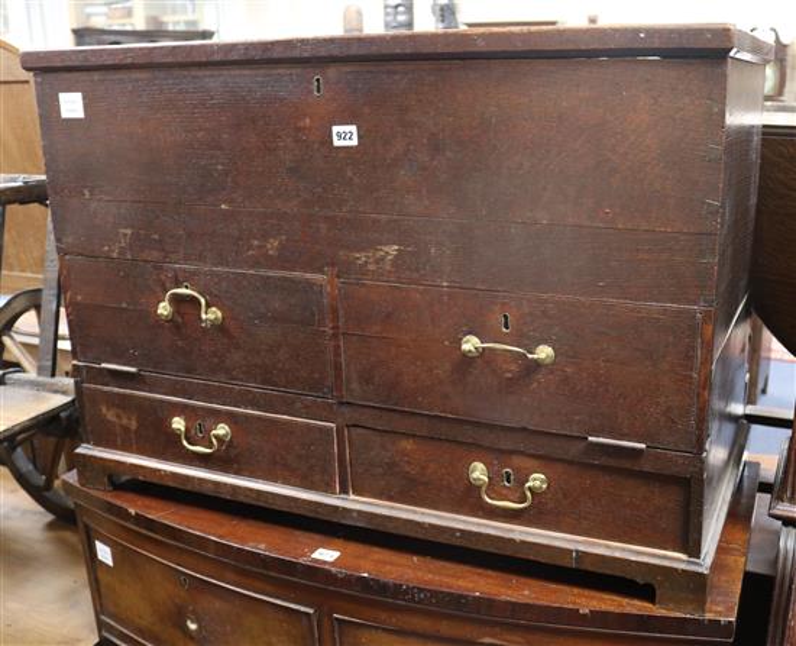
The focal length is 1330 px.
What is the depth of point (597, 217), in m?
1.76
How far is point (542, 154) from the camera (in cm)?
176.7
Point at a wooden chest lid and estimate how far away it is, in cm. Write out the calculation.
Position in the image: (427, 48)
Edge pixels: (22, 60), (763, 42)
Apparent span = sqrt((763 - 22)^2 + (60 - 42)^2) = 741 px
Actual span: about 97.7 cm
Depth = focal length * actual span / apparent span = 1330 * 97.7 / 741 = 175.4 cm
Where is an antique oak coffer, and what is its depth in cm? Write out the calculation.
Position in the image: (423, 281)
Edge pixels: (52, 212), (741, 333)
Apparent span = sqrt((741 - 52)^2 + (333 - 212)^2) = 700 px
Actual span: about 99.5 cm
Depth = focal length * actual span / apparent span = 1330 * 99.5 / 700 = 189.1 cm
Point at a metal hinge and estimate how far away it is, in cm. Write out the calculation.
Position in the image: (617, 443)
Edge pixels: (586, 438), (646, 448)
Apparent span = sqrt((646 - 586)^2 + (448 - 438)^2) = 61 px
Actual span: about 8.2 cm
Depth = focal length * actual span / apparent span = 1330 * 8.2 / 61 = 178.8 cm
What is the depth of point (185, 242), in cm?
206.0
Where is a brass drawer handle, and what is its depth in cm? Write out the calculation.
Position in the image: (479, 346)
Edge pixels: (462, 344), (555, 357)
Apparent span = sqrt((555 - 462)^2 + (357 - 344)^2) = 94 px
Actual span: about 13.0 cm
Depth = focal length * actual span / apparent span = 1330 * 13.0 / 94 = 183.9 cm
